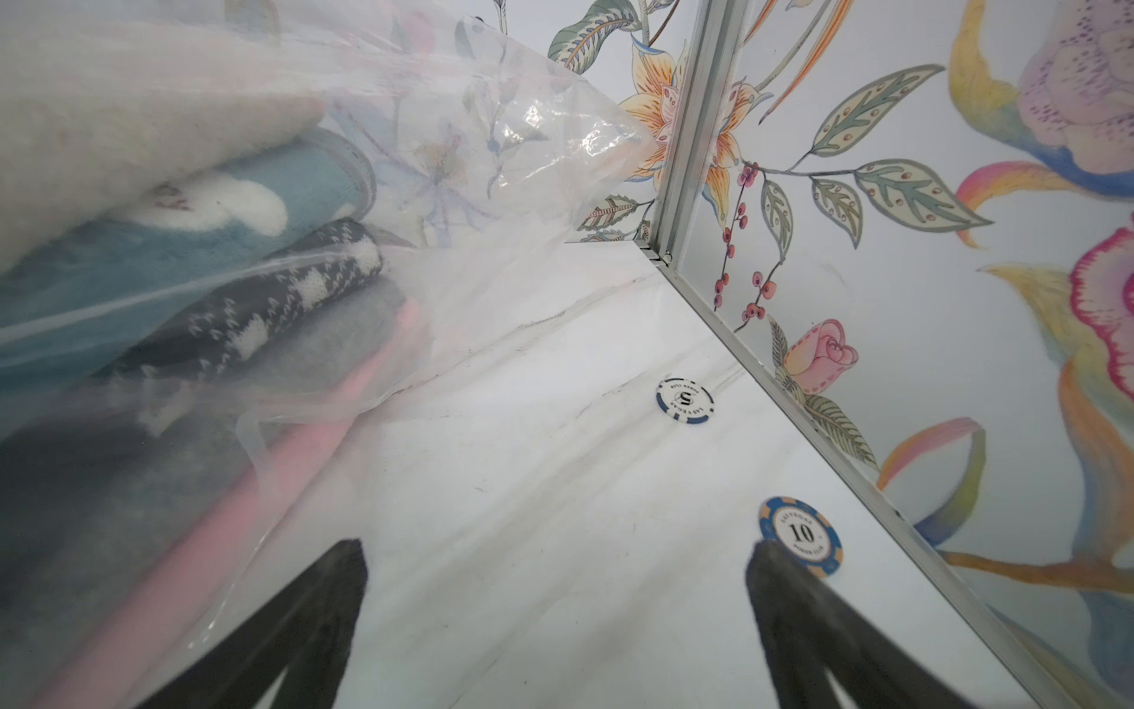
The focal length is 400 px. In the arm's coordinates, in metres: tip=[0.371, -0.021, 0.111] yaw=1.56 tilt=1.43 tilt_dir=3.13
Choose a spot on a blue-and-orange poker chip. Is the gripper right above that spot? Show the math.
Blue-and-orange poker chip: at (801, 534)
Spot straight below the gripper: (540, 703)
Offset right in the image ~ 0.136 m
Offset up in the image ~ 0.070 m
Image right, in the arm's axes = (cos(yaw), sin(yaw)) = (cos(1.56), sin(1.56)) = (0.011, 1.000)
Image up, in the arm's axes = (-sin(yaw), cos(yaw)) = (-1.000, 0.011)
Move = offset right * image right + offset up * image up = 0.136 * (0.011, 1.000) + 0.070 * (-1.000, 0.011) = (-0.069, 0.137) m
Target = tip + move = (0.371, -0.021) + (-0.069, 0.137) = (0.302, 0.116) m
Length of the move = sqrt((-0.069)**2 + 0.137**2) = 0.153 m
Lined up (within 0.02 m)? 0.153 >= 0.02, so no
